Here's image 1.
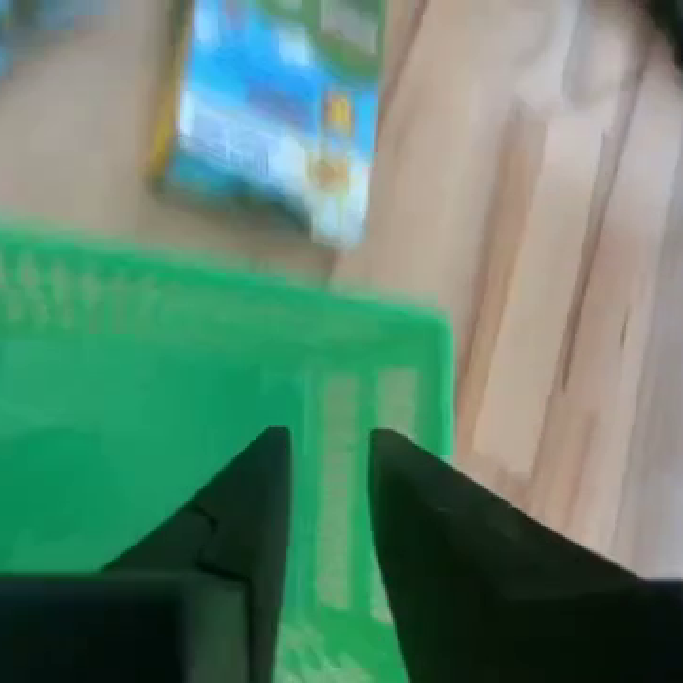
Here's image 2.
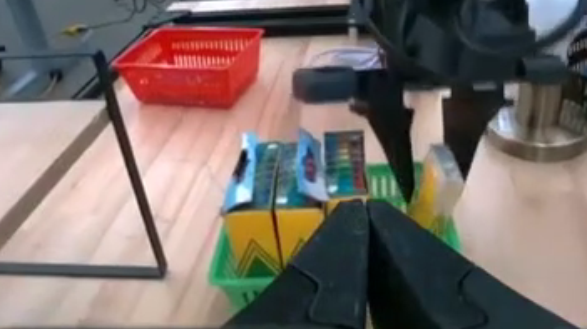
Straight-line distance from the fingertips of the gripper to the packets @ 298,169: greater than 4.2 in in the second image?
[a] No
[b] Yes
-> [b]
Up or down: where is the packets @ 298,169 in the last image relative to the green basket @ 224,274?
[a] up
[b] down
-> [a]
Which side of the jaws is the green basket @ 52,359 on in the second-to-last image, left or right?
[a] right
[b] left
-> [b]
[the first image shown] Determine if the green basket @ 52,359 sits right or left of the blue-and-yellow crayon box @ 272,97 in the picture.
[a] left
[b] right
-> [a]
